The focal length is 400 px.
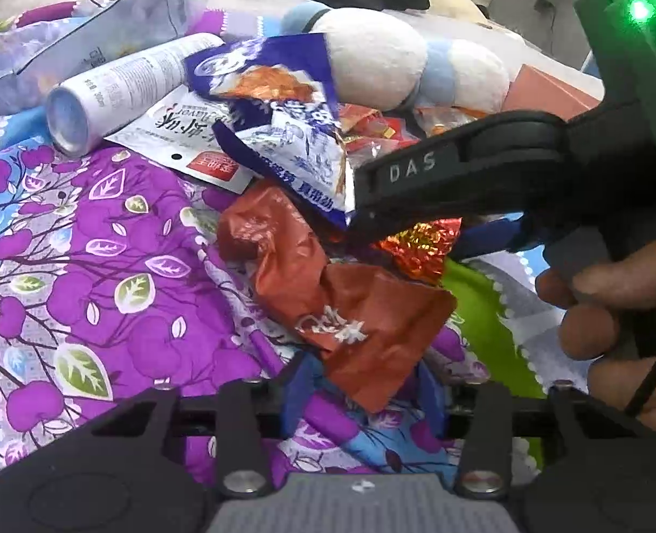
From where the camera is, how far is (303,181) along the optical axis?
9.07 inches

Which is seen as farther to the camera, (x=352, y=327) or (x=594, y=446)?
(x=352, y=327)

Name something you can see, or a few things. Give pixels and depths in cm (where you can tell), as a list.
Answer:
- crumpled brown-red packet (344, 296): 17.0 cm
- white can (112, 91): 24.3 cm
- clear bag (96, 32)
- purple floral bedspread (69, 264): 16.7 cm

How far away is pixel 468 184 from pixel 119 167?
8.16 inches

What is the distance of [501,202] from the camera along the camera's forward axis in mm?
142

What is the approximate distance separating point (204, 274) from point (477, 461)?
155 mm

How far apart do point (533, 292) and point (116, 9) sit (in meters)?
0.38

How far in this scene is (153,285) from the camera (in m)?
0.18

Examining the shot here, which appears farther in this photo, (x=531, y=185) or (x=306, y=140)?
(x=306, y=140)

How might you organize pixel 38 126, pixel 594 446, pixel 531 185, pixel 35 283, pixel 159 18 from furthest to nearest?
pixel 159 18
pixel 38 126
pixel 35 283
pixel 531 185
pixel 594 446

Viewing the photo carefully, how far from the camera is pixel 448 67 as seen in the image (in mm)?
370

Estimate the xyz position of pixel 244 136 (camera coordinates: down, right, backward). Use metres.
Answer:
(-0.073, -0.047, -0.215)

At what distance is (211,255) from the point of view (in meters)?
0.19

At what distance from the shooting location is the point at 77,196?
20.6 centimetres

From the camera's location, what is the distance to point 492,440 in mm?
70

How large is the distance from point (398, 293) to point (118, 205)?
16.1cm

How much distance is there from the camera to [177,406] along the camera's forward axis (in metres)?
0.09

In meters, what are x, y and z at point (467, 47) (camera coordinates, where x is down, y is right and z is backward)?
(-0.242, 0.147, -0.376)
